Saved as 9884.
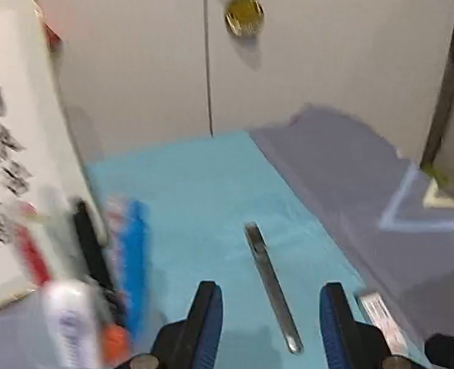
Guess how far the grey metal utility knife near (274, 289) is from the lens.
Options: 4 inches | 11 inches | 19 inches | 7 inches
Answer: 11 inches
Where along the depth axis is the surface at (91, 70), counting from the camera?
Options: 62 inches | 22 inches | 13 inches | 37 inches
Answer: 22 inches
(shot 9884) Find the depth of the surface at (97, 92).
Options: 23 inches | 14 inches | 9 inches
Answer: 23 inches
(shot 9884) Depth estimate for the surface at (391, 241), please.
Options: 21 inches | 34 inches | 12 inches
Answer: 12 inches
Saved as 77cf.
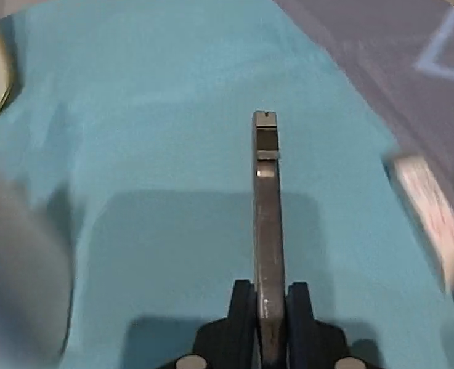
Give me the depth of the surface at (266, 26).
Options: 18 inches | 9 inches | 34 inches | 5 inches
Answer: 9 inches
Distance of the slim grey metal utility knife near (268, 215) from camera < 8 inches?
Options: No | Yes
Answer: Yes
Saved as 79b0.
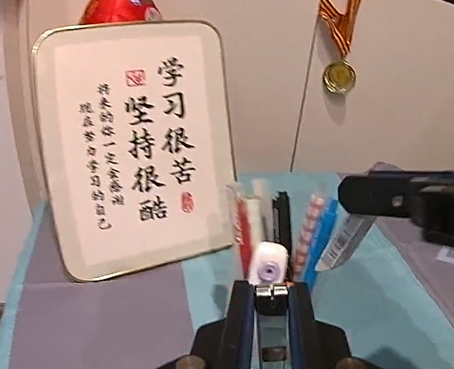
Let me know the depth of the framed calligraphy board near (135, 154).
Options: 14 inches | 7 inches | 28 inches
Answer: 14 inches
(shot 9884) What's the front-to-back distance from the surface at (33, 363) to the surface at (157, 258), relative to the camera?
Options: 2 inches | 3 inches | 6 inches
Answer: 3 inches
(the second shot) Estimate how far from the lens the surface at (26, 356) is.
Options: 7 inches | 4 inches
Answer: 4 inches
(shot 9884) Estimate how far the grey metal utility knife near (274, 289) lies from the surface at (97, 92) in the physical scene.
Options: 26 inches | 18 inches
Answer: 18 inches
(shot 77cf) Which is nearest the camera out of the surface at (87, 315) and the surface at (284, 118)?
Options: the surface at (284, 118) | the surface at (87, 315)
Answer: the surface at (87, 315)
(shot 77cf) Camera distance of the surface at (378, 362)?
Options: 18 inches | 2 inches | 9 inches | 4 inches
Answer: 4 inches
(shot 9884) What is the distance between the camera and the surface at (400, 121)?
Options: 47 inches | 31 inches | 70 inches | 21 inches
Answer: 31 inches
